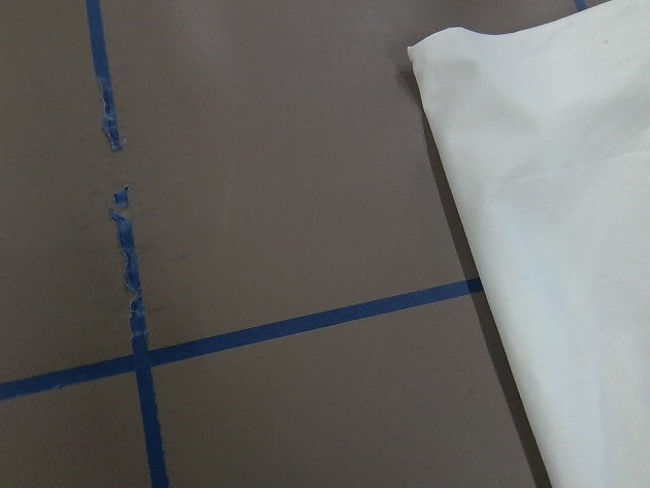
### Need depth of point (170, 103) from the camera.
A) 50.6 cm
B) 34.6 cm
B

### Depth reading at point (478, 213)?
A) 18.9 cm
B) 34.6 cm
B

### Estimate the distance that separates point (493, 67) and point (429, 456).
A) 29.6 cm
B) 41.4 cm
A

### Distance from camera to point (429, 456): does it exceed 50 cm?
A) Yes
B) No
B

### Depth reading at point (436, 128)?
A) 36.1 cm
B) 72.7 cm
A

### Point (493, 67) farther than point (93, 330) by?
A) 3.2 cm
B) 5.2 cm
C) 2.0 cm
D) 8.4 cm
D

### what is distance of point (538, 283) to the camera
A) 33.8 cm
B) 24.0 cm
A

